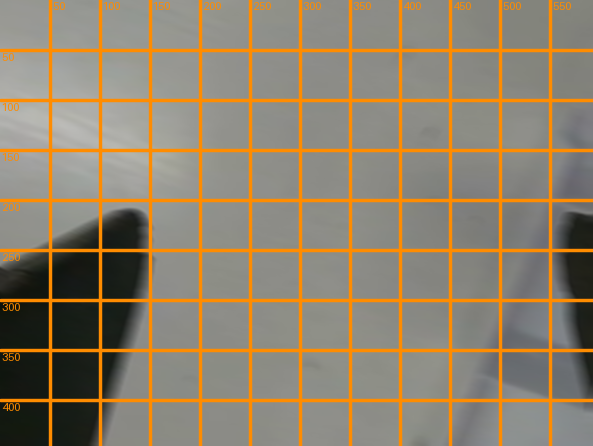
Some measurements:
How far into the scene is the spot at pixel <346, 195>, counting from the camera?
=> 12.6 inches.
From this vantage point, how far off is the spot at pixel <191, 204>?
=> 13.1 inches.
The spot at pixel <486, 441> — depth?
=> 13.6 inches.
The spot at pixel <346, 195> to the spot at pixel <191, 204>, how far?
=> 2.8 inches.
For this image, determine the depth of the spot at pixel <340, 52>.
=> 11.9 inches.
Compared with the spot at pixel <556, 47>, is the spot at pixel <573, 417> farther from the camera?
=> Yes.
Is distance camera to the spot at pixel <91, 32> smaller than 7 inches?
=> No.
